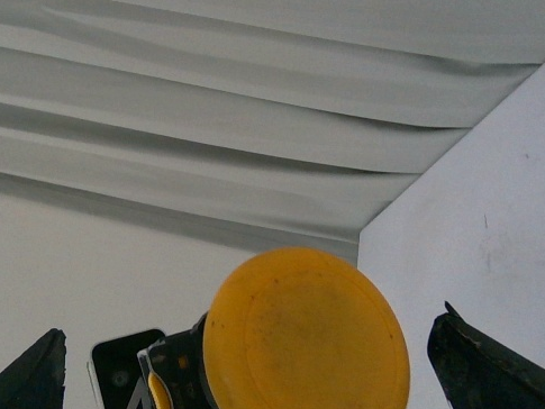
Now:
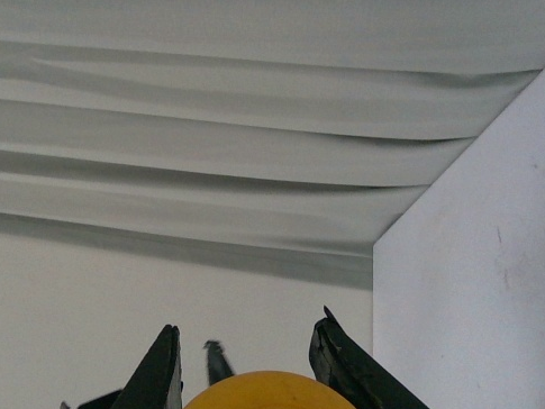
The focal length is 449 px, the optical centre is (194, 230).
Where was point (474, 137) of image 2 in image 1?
[470, 128]
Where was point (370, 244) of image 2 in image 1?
[357, 230]
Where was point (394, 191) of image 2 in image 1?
[387, 177]
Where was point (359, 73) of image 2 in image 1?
[368, 51]
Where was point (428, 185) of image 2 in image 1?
[421, 174]
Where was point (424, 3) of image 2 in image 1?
out of view
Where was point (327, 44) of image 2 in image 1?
[341, 17]
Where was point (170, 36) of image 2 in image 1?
out of view
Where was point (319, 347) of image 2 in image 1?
on the gripper
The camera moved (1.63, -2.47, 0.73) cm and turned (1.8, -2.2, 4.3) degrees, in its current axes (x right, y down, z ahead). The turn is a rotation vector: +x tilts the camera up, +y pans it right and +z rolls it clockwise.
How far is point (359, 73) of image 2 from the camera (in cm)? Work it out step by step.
In image 1: (368, 51)
Lens distortion: small
With the camera's turn undone = (368, 51) rotated by (-1.8, 2.2, -4.3) degrees = (372, 51)
Disparity in y = 51 - 73 = -22 px
Pixels from centre = 51 - 230 = -179 px
Depth = (focal length * move down - pixels from centre * move ahead) / disparity = (449 * (-2.47) - (-179) * 0.73) / (-22) = (-1109.03 - (-130.67)) / (-22) = -978.36 / (-22) = 44.5 cm
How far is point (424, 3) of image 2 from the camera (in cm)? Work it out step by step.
In image 1: out of view, so can't triangulate
Depth by eye ~ 35.8 cm
